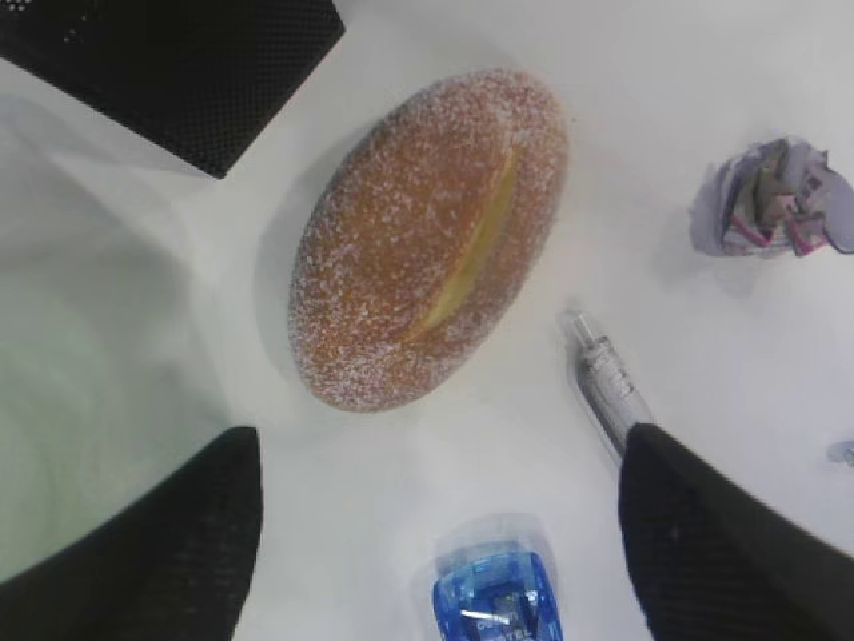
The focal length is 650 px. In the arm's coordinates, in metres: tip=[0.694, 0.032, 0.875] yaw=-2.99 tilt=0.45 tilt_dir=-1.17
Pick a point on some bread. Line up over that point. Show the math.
Bread: at (424, 234)
Spot straight below the gripper: (471, 412)
Gap right in the image ≈ -0.008 m
Gap up in the image ≈ 0.051 m
Image right, in the arm's axes = (cos(yaw), sin(yaw)) = (cos(-2.99), sin(-2.99)) = (-0.989, -0.151)
Image up, in the arm's axes = (-sin(yaw), cos(yaw)) = (0.151, -0.989)
Move = gap right * image right + gap up * image up = -0.008 * (-0.989, -0.151) + 0.051 * (0.151, -0.989) = (0.016, -0.049) m
Goal = tip + move = (0.694, 0.032) + (0.016, -0.049) = (0.710, -0.017) m
Distance to move = sqrt(0.016^2 + (-0.049)^2) = 0.052 m
Already lined up (within 0.02 m)? 0.052 >= 0.02, so no
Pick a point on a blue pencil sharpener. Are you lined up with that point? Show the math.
Blue pencil sharpener: at (497, 597)
Spot straight below the gripper: (471, 412)
Gap right in the image ≈ 0.008 m
Gap up in the image ≈ -0.053 m
Image right, in the arm's axes = (cos(yaw), sin(yaw)) = (cos(-2.99), sin(-2.99)) = (-0.989, -0.151)
Image up, in the arm's axes = (-sin(yaw), cos(yaw)) = (0.151, -0.989)
Move = gap right * image right + gap up * image up = 0.008 * (-0.989, -0.151) + (-0.053) * (0.151, -0.989) = (-0.016, 0.051) m
Goal = tip + move = (0.694, 0.032) + (-0.016, 0.051) = (0.678, 0.083) m
Distance to move = sqrt((-0.016)^2 + 0.051^2) = 0.053 m
Lined up (within 0.02 m)? 0.053 >= 0.02, so no
